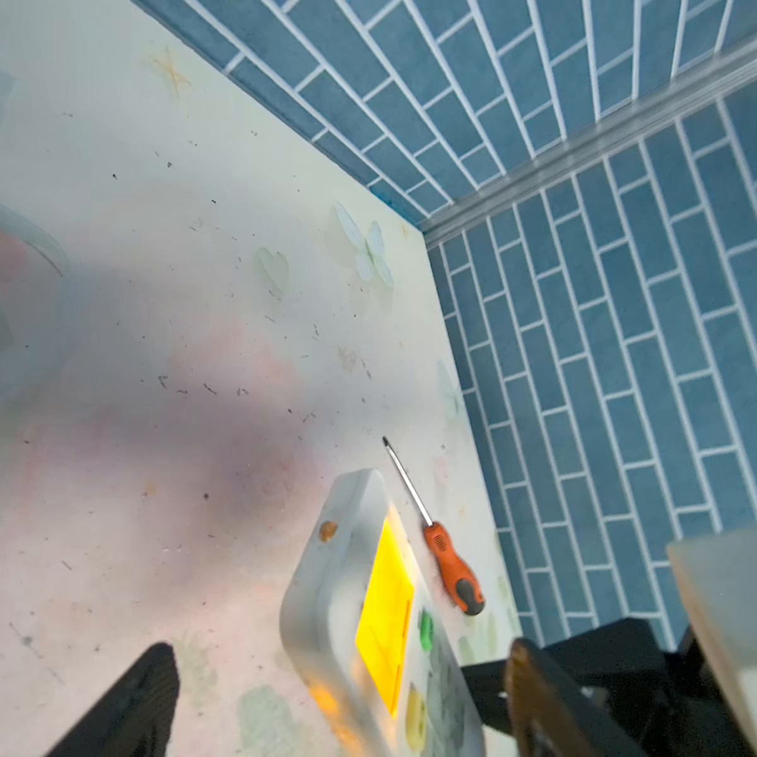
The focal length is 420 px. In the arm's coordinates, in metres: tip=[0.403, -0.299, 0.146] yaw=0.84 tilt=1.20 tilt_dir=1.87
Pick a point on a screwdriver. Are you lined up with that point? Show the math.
Screwdriver: at (460, 581)
Spot straight below the gripper: (332, 659)
Gap right in the picture ≈ 0.360 m
Gap up in the picture ≈ 0.052 m
Picture right, in the arm's axes = (cos(yaw), sin(yaw)) = (cos(0.84), sin(0.84)) = (0.667, 0.745)
Picture up, in the arm's axes = (-sin(yaw), cos(yaw)) = (-0.745, 0.667)
Move = gap right · picture right + gap up · picture up = 0.360 · (0.667, 0.745) + 0.052 · (-0.745, 0.667) = (0.201, 0.303) m
Goal = tip + move = (0.403, -0.299) + (0.201, 0.303) = (0.604, 0.004) m
Length of the move = √(0.201² + 0.303²) = 0.364 m
Lined up (within 0.02 m)? 0.364 ≥ 0.02, so no
